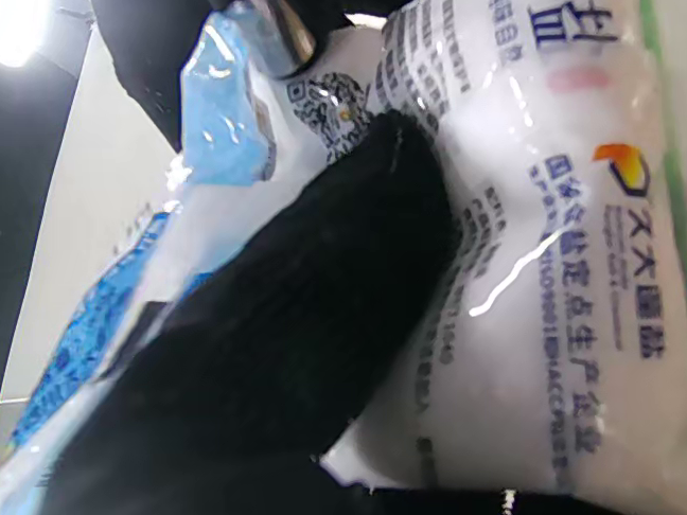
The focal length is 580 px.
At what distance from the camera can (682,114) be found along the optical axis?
2.81 inches

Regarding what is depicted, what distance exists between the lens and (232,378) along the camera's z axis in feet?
0.221

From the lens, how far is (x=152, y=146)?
0.970 metres

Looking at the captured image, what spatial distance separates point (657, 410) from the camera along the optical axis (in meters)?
0.065

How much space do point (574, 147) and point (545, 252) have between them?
1.4 cm

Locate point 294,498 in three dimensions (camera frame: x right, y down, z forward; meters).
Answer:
(-0.005, 0.025, 0.061)

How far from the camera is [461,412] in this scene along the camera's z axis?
74 mm

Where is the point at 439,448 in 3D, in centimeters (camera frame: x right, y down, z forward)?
(1.3, 2.5, 7.6)

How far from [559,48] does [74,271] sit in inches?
38.40

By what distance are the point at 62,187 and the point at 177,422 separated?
107.4 centimetres

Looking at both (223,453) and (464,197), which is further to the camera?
(464,197)

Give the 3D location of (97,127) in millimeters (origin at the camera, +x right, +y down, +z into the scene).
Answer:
(-423, -225, 1048)

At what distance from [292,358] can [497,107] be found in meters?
0.045

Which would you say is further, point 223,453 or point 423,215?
point 423,215

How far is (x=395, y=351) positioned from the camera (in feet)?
0.264

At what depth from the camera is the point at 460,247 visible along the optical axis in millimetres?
84

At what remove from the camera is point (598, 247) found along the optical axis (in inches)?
2.72

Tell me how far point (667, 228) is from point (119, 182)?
0.995 m

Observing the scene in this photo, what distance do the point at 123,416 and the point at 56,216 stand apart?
41.17 inches

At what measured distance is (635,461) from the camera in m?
0.064
